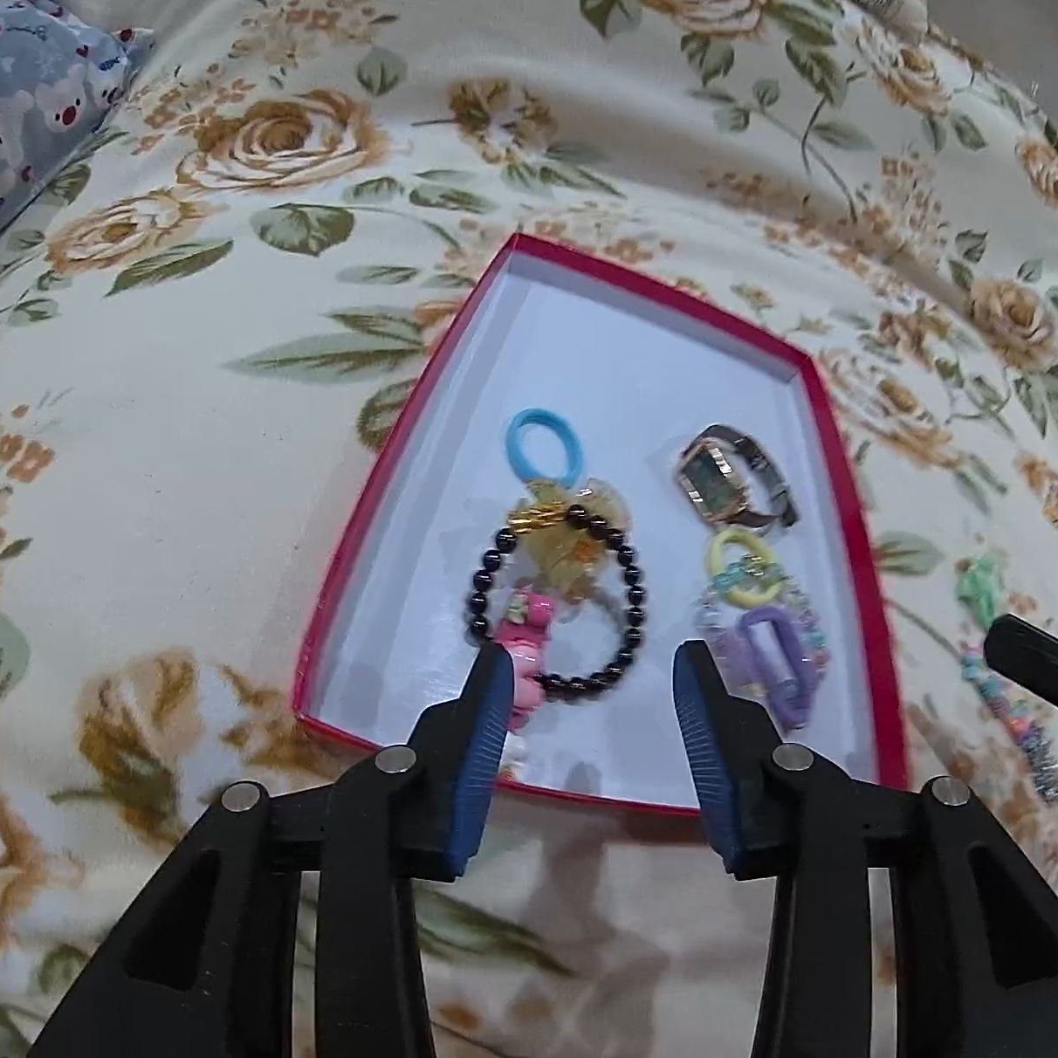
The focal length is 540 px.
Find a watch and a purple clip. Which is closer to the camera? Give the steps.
Watch: pixel (717, 492), depth: about 23.6 cm
Purple clip: pixel (790, 693), depth: about 18.5 cm
Compare the depths: 18.5 < 23.6
Closer to the camera: purple clip
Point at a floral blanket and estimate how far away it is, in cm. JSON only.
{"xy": [140, 425], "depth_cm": 17.4}
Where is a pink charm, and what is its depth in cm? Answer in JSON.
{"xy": [523, 630], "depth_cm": 16.3}
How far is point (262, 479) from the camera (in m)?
0.176
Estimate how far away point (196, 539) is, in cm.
15.6
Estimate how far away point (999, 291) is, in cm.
50.9
